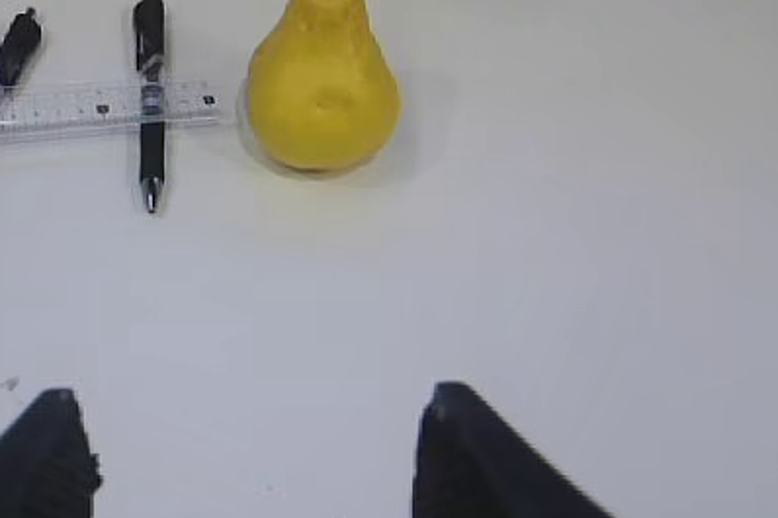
Does the pear measure less than 1 inch from side to side? True or false? False
Let me check the distance from the ruler at (47,112) to the pear at (321,88). Reply in plain English. ~5.0 inches
Report the depth value at the pear. Reply in plain English. Somewhere near 15.9 inches.
